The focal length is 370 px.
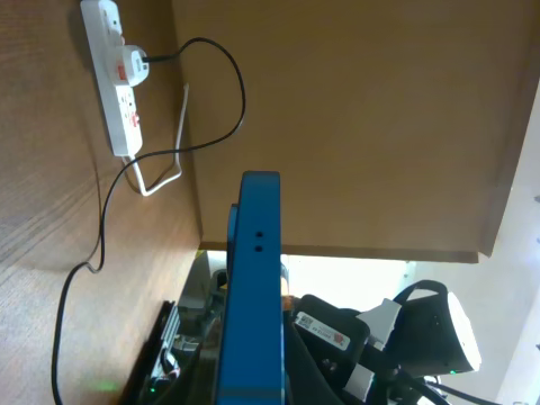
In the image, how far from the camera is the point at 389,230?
1005 mm

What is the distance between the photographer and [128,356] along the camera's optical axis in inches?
22.60

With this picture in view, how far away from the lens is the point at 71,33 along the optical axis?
42.6 cm

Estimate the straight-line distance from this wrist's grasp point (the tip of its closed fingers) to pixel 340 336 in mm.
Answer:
117

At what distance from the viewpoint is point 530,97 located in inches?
32.17

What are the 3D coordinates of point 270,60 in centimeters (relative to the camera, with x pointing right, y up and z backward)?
(0.1, 32.4, -83.2)

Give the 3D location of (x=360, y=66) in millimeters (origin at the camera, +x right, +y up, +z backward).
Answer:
(202, 303, -820)

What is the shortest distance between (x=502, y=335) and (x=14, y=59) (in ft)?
13.220

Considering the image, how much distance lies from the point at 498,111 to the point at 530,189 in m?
2.420

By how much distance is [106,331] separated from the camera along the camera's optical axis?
0.502 meters

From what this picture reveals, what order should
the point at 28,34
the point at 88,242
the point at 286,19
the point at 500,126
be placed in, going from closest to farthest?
the point at 28,34
the point at 88,242
the point at 286,19
the point at 500,126

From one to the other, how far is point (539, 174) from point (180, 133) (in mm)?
2897

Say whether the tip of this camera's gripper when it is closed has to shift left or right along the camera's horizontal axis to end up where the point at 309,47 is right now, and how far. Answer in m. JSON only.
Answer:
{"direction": "right", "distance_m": 0.091}

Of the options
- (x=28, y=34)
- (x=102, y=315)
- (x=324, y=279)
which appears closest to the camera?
(x=28, y=34)

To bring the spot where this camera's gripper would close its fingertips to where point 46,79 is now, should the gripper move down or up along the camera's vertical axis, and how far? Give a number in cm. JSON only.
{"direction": "up", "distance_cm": 16.6}

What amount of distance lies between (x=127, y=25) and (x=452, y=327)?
1.994 feet

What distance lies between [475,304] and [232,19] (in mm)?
3337

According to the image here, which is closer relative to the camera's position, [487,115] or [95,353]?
[95,353]

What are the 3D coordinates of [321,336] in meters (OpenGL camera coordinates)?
(0.027, -0.072, -0.197)

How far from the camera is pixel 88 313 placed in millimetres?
460

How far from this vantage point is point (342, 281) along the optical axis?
2.936m

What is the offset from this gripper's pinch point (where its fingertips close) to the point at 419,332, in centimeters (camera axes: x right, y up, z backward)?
(11.1, -6.0, -17.1)

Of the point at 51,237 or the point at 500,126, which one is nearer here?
the point at 51,237

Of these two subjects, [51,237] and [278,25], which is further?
[278,25]

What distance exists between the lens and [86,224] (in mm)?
456

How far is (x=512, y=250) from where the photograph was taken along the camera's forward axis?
9.797 feet

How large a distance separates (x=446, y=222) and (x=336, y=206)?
0.954ft
